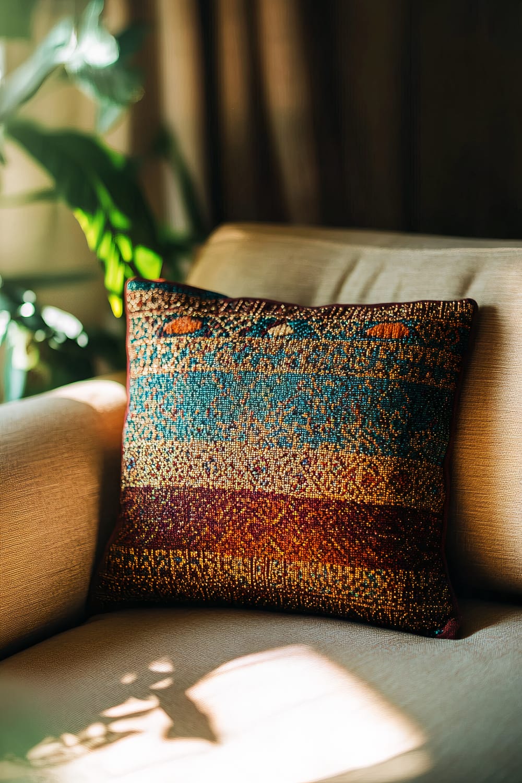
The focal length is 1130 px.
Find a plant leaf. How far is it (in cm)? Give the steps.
Location: (98, 200)
Endpoints: (19, 119), (153, 277)
Size in the image = √((153 - 19)² + (277 - 119)²) = 207 px
Real size ≈ 34.5 cm
Depth = focal length × real size / size in the image = 1130 × 34.5 / 207 = 188.3 cm
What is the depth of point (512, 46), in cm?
187.3
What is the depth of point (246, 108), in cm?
205.9
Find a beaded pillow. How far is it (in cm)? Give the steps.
Location: (288, 455)
Endpoints: (126, 436), (445, 474)
Size in the image = √((445 - 126)² + (474 - 436)²) = 321 px
Real size ≈ 39.5 cm
Depth = focal length × real size / size in the image = 1130 × 39.5 / 321 = 139.0 cm
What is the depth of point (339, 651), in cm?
131.5
